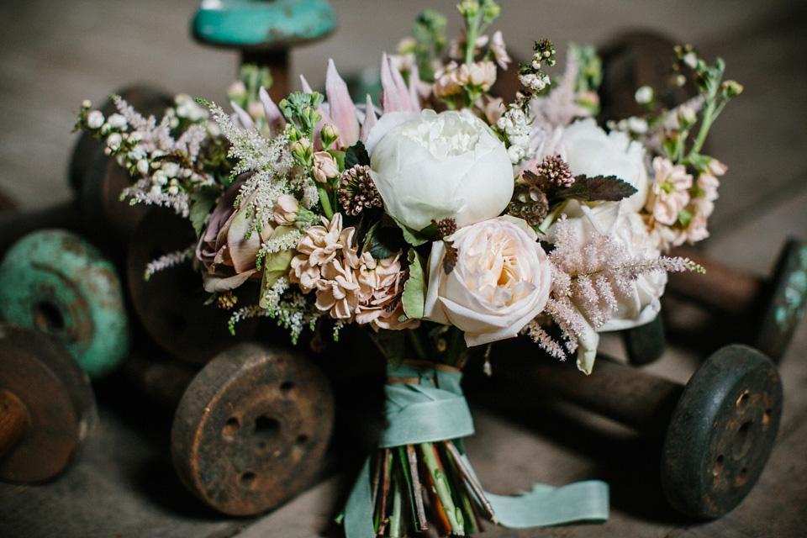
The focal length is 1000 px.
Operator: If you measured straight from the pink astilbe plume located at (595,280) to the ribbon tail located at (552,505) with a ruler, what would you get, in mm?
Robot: Around 196 millimeters
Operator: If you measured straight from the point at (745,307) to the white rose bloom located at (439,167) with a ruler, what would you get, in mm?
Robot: Around 439 millimeters
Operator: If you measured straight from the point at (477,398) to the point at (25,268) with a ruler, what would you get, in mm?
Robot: Around 376 millimeters
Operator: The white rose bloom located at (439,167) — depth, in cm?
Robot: Around 53.9 centimeters
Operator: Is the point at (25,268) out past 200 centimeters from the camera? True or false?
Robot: False
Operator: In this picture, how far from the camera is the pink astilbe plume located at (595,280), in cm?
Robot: Around 58.2 centimeters
